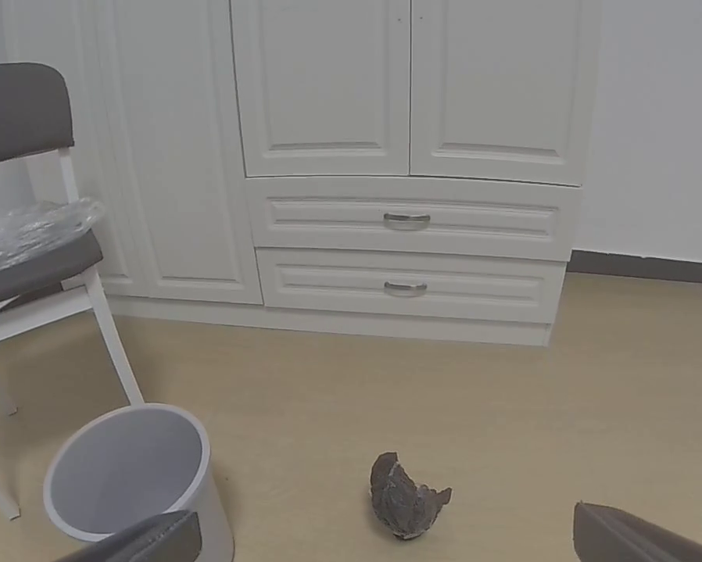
### Which sits further from the lens, the surface at (211, 207) or the surface at (658, 417)?
[A] the surface at (658, 417)
[B] the surface at (211, 207)
[B]

### What's the camera depth reading for the surface at (473, 363)?
[A] 0.473 meters
[B] 0.988 meters
[B]

### Using depth, how far is the surface at (637, 270) from the surface at (658, 417)?
[A] 0.194 meters
[B] 1.788 meters
[C] 0.406 meters
[D] 0.852 meters
[D]

### The surface at (637, 270) is how far from the camera?
[A] 4.303 meters
[B] 2.448 meters
[C] 7.562 meters
[D] 1.393 meters
[D]

### How far from the camera would you say the surface at (652, 277) is?
[A] 2.029 meters
[B] 1.385 meters
[C] 0.945 meters
[D] 2.975 meters
[B]

### What's the range from the camera to the surface at (435, 391)?
[A] 1.462 meters
[B] 2.365 meters
[C] 3.828 meters
[D] 0.903 meters
[D]

### What distance separates the surface at (429, 493) from the camera?
[A] 0.943 meters
[B] 0.533 meters
[B]

